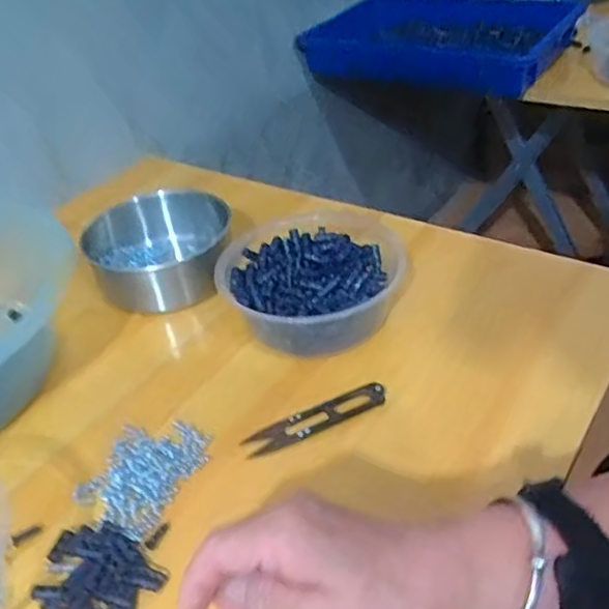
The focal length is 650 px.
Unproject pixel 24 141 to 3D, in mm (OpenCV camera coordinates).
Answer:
(-270, -157, 625)

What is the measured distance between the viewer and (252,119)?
3.066 feet

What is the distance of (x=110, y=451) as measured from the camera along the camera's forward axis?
426mm

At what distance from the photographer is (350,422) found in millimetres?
425

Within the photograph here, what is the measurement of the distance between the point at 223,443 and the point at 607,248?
101.4 cm

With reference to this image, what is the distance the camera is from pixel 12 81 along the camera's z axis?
606 millimetres

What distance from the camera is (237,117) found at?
2.970ft

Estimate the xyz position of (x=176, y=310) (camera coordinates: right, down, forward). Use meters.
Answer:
(-0.108, 0.005, 0.548)

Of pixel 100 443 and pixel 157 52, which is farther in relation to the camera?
pixel 157 52

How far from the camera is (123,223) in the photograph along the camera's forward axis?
1.845 feet

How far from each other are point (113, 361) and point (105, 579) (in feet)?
0.585

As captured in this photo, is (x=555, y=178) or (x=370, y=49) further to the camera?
(x=555, y=178)

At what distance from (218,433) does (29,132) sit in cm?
38.4

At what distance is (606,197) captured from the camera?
113.8 cm

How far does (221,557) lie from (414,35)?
2.420 feet

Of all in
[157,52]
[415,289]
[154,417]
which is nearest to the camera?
[154,417]

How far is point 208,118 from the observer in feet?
2.824

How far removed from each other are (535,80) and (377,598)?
676 mm

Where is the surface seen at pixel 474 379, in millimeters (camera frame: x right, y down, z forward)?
(117, 52, 446)

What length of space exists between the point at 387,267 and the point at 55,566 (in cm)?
30.2

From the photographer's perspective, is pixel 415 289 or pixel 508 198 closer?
pixel 415 289

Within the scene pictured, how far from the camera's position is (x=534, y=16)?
79.3 cm

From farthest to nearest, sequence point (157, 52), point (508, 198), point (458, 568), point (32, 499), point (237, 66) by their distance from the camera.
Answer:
1. point (508, 198)
2. point (237, 66)
3. point (157, 52)
4. point (32, 499)
5. point (458, 568)
